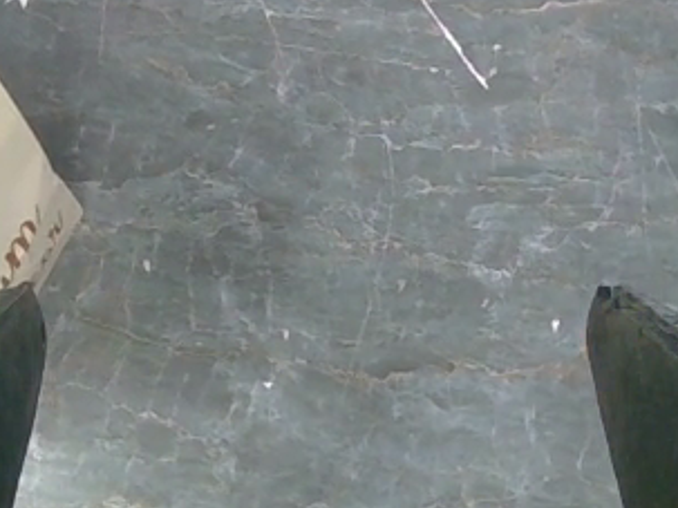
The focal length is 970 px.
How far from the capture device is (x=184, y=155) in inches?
18.40

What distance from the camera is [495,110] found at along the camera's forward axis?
475mm

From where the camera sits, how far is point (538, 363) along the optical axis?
1.452ft

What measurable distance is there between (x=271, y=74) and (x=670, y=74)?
0.199 m

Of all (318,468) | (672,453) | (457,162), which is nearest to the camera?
(672,453)

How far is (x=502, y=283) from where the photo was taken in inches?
17.81

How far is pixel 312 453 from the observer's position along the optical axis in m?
0.431

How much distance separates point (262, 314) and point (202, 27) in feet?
0.498

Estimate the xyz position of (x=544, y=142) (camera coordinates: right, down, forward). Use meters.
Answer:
(0.100, -0.055, 0.471)

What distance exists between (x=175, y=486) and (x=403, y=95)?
0.700ft

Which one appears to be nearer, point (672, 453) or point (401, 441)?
point (672, 453)

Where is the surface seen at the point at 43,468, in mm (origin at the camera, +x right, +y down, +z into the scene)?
(-130, 94, 427)

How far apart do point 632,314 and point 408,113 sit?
35.1cm

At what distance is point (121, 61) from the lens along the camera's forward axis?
48.0cm

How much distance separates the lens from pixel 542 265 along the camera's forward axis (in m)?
0.455

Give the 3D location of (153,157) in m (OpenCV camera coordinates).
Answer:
(-0.090, -0.047, 0.467)

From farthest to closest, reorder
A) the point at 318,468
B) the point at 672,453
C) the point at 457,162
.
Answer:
the point at 457,162, the point at 318,468, the point at 672,453

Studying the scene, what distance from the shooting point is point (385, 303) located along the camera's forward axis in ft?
1.473

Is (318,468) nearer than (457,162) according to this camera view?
Yes

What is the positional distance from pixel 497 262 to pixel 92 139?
204 mm

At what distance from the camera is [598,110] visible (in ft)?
1.562

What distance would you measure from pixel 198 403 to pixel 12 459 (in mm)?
303

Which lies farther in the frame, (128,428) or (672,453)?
(128,428)
